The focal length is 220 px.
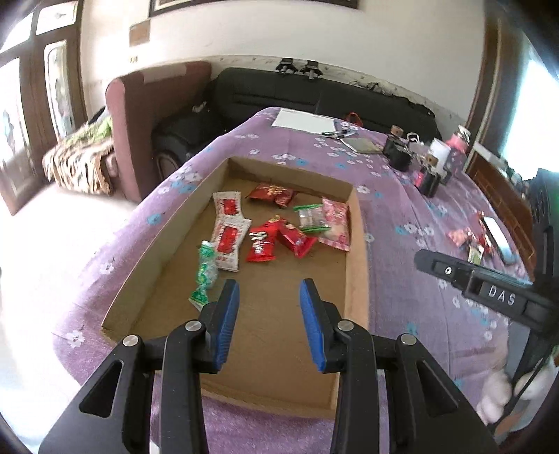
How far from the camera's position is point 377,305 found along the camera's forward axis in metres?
0.208

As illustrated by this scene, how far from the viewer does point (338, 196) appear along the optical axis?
0.320 m

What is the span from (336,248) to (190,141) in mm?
1218

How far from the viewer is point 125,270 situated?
194 mm

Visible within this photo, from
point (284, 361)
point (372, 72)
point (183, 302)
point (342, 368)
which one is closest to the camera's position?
point (342, 368)

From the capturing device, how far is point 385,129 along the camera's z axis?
1300 mm

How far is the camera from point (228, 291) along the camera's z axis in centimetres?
10.2

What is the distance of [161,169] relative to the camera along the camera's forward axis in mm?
1312

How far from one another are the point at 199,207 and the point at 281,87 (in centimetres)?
148.4

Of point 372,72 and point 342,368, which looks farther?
point 372,72

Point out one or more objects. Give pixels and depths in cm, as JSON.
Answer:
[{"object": "snack packets", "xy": [260, 241], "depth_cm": 23.0}, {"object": "cardboard box", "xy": [356, 251], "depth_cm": 23.0}]

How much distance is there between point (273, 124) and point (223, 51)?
1517 millimetres

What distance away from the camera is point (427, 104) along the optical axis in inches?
47.64

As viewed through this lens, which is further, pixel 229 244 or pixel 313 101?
pixel 313 101

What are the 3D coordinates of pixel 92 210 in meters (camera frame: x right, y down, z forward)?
(-1.367, -0.148, 1.251)

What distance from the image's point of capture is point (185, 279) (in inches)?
8.07

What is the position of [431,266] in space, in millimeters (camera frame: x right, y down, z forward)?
(126, 29, 131)

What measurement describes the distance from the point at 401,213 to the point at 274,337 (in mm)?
310
